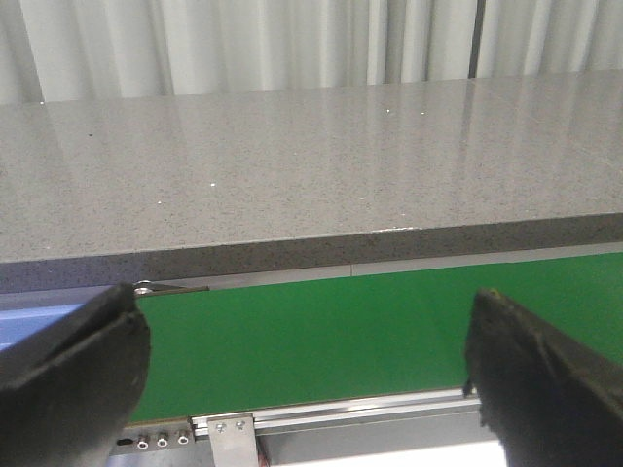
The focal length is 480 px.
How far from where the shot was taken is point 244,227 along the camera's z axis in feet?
1.791

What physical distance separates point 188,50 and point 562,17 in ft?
2.776

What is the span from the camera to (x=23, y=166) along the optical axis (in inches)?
28.78

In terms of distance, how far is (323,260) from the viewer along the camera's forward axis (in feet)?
1.760

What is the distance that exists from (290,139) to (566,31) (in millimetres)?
766

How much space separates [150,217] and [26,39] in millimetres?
706

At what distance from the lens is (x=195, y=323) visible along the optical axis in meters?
0.444

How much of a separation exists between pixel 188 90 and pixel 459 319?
848 mm

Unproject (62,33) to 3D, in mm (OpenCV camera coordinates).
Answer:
(-518, -371, 1000)

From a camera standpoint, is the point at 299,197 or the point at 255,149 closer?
the point at 299,197

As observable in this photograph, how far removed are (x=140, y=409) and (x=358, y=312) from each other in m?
0.199

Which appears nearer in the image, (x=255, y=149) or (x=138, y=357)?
(x=138, y=357)

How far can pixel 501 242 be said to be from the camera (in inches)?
21.49

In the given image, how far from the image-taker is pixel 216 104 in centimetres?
100.5

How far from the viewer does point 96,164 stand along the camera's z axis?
0.728 m

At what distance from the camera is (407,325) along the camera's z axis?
42.9 centimetres

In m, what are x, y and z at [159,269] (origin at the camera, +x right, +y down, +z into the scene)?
(-0.167, 0.062, 0.522)

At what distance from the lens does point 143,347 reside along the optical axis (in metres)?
0.094

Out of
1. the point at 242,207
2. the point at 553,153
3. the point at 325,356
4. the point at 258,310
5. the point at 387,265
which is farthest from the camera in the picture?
the point at 553,153

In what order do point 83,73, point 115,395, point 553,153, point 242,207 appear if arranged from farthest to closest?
point 83,73 → point 553,153 → point 242,207 → point 115,395

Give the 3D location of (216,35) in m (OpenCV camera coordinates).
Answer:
(-0.208, -0.384, 1.045)

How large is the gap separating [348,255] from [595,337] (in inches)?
9.58

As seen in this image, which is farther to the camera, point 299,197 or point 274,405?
point 299,197
